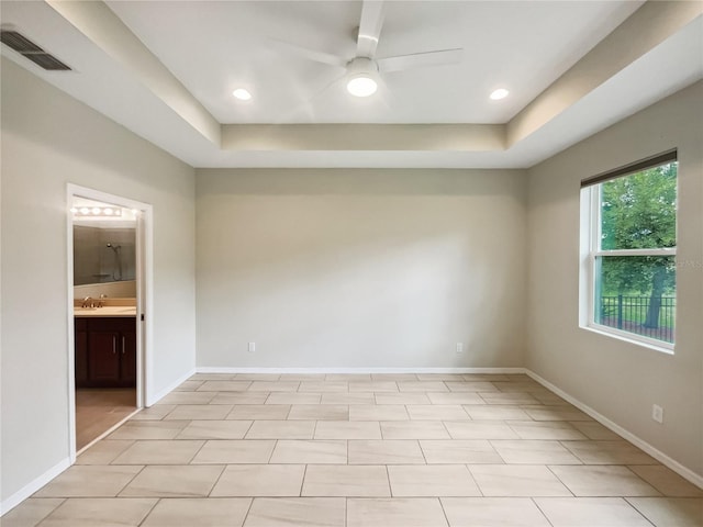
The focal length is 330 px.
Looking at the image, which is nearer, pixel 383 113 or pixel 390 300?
pixel 383 113

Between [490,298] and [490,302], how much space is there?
0.19ft

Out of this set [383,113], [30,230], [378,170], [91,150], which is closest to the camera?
[30,230]

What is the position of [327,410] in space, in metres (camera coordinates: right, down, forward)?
(-0.24, 1.47, 3.25)

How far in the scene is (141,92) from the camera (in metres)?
2.33

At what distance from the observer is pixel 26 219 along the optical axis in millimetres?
2018

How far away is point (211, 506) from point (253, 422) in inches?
40.5

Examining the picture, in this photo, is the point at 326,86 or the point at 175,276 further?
the point at 175,276

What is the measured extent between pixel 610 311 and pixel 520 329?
1304 millimetres

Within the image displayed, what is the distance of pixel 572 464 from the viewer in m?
2.38

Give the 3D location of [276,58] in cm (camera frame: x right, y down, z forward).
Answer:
(-54, -148, 235)

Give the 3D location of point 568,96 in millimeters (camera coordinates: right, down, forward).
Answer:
(1685, -1301, 2529)

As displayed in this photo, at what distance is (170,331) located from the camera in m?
3.71

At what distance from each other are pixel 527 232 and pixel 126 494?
4735 mm

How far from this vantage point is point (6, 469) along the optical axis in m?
1.90

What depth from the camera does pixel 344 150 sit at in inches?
139

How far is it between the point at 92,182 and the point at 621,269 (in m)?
4.57

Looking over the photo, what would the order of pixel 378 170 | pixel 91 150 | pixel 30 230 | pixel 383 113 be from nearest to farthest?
pixel 30 230 < pixel 91 150 < pixel 383 113 < pixel 378 170

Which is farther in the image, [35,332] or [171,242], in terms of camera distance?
[171,242]

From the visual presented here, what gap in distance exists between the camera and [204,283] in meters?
4.30

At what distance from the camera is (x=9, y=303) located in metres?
1.91

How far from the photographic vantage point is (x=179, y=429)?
2.87 metres

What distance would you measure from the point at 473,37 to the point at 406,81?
24.4 inches
